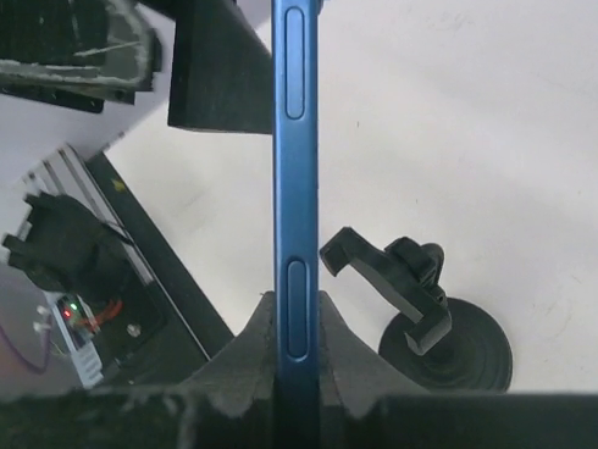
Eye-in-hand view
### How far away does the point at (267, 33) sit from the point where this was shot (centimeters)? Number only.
76.6

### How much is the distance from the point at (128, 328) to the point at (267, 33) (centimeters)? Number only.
50.3

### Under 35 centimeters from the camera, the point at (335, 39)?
no

